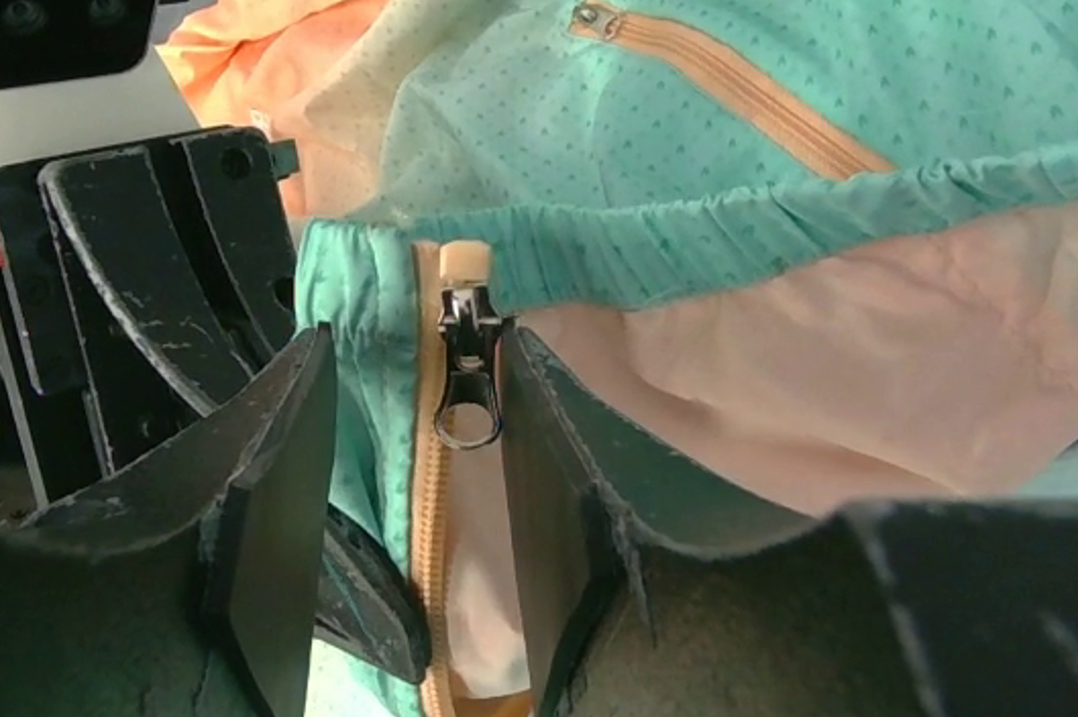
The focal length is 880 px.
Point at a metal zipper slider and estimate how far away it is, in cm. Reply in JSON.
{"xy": [469, 324], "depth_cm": 14.8}
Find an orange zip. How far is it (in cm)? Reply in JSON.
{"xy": [714, 68], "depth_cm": 23.5}
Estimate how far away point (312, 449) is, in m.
0.114
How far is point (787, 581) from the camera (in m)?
0.040
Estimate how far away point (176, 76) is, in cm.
49.9
